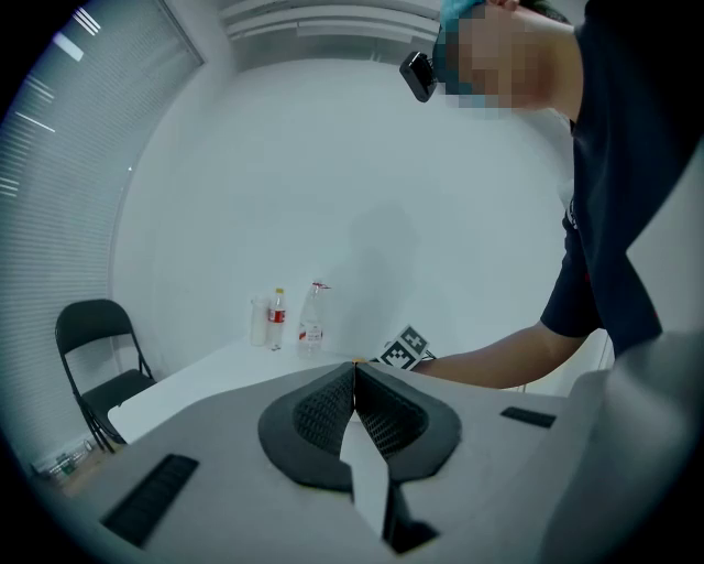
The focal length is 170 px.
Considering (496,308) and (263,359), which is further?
(496,308)

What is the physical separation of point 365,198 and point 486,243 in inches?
24.42

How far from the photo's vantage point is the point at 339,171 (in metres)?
0.66

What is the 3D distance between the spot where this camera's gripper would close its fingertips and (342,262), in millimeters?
561

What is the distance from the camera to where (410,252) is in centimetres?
66.1

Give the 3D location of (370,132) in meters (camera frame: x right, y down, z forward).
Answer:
(0.085, -0.745, 0.665)

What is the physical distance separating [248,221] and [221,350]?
21.52 inches

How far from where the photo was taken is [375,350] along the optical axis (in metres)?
0.66

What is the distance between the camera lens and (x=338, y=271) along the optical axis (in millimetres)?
653

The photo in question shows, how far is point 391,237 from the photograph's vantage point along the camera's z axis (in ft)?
2.16

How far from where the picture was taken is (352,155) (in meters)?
0.66

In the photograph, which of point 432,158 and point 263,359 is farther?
point 432,158

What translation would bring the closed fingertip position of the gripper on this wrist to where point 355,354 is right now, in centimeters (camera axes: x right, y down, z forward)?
(0.4, 25.0, 54.8)

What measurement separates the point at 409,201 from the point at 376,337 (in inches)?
23.69

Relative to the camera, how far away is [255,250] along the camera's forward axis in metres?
0.65

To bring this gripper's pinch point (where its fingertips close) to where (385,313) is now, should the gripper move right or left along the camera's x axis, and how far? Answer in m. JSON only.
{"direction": "right", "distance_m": 0.124}

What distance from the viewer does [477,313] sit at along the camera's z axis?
66.7 centimetres

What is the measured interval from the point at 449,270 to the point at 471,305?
0.665ft

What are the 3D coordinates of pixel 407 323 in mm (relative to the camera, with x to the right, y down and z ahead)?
(227, 175, 661)

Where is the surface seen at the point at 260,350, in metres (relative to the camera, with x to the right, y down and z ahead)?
(-0.371, 0.278, 0.585)

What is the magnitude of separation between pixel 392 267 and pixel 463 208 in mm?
469

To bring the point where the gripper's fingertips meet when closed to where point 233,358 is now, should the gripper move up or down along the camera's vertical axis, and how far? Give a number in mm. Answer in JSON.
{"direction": "down", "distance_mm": 218}

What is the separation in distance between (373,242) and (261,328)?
57.1cm

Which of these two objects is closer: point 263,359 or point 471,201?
point 263,359

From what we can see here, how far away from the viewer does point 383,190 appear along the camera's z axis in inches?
26.00
